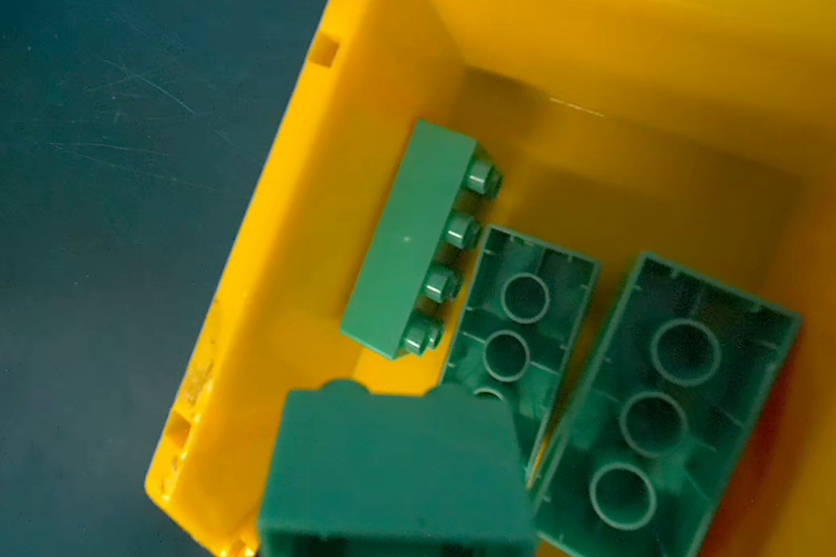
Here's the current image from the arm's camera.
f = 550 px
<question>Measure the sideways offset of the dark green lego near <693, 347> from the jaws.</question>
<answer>Probably 0.07 m to the right.</answer>
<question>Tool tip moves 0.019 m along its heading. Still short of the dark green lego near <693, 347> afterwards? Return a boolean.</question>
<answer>True</answer>
